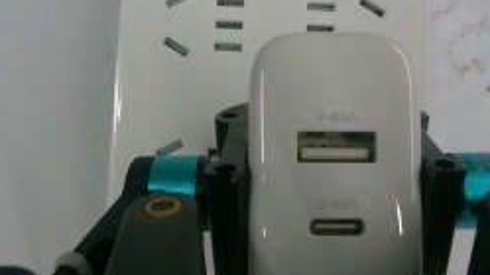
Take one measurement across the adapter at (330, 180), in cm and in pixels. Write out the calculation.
Actual span ≈ 3.2 cm
Endpoints: (252, 180), (418, 180)
Span in pixels = 418 − 252 = 166 px
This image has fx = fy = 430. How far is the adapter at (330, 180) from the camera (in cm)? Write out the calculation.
Distance from the camera = focal length × actual span / span in pixels = 430 × 3.2 / 166 = 8.3 cm
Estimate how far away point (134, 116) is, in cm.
11.7
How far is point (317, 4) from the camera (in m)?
0.119
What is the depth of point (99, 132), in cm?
14.5
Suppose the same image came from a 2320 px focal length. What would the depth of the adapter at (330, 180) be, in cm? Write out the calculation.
Distance from the camera = focal length × actual span / span in pixels = 2320 × 3.2 / 166 = 44.7 cm
